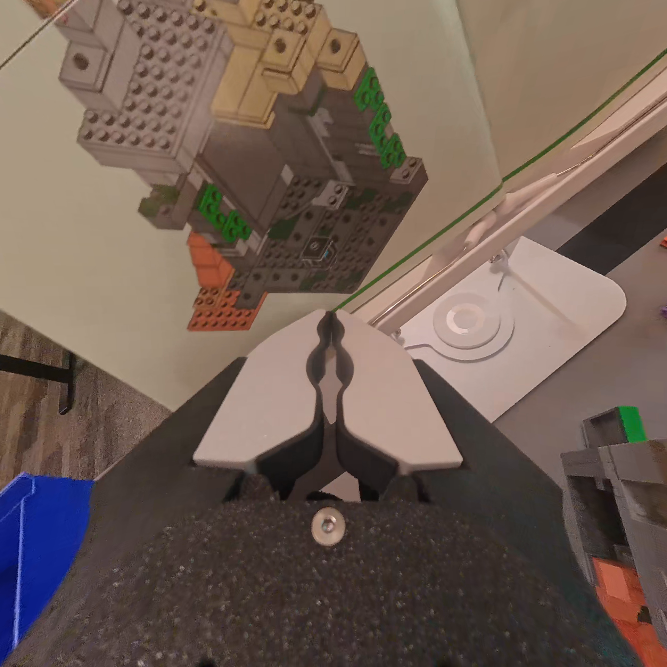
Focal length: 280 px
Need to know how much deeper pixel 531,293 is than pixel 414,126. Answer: 174 mm
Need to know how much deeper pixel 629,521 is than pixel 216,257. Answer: 25 mm
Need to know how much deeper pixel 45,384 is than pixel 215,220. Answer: 1859 mm
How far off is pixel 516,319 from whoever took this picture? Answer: 273 mm
